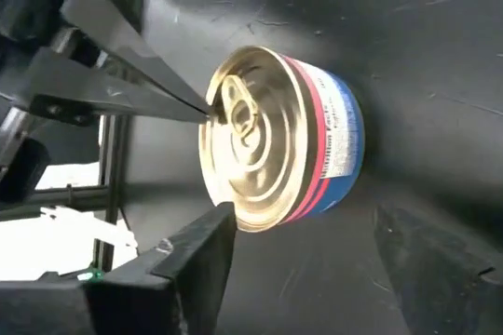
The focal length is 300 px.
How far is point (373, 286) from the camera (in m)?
0.15
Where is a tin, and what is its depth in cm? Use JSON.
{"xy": [284, 135], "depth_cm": 12.4}
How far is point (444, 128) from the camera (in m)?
0.12
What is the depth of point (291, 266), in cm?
19.1
